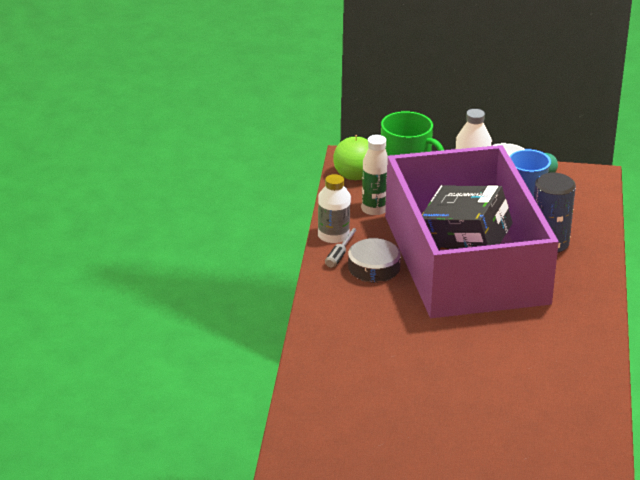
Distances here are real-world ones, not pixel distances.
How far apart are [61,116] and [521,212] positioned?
2342 mm

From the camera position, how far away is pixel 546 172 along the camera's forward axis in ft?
10.13

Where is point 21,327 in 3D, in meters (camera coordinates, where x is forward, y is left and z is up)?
(4.216, 0.694, -0.203)

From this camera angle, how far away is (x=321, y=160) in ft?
15.94

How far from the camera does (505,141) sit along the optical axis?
3634 millimetres

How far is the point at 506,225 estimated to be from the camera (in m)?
2.92

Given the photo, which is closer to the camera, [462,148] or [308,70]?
[462,148]

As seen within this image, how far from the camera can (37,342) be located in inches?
164.12

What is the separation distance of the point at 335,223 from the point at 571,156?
0.81 m

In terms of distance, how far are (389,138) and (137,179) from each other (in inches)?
67.27

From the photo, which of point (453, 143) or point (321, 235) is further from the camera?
point (453, 143)

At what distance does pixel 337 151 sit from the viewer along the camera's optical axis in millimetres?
3161

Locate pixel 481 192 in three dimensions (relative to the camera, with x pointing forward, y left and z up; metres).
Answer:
(2.908, -0.259, 0.076)

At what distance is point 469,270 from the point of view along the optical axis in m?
2.81

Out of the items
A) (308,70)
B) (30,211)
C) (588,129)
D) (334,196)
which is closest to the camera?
(334,196)

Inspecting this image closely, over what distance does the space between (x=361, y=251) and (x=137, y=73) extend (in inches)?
96.00

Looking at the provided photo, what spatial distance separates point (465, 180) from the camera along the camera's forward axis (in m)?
3.07

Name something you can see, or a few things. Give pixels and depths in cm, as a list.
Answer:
- bottle (374, 176): 305.2 cm
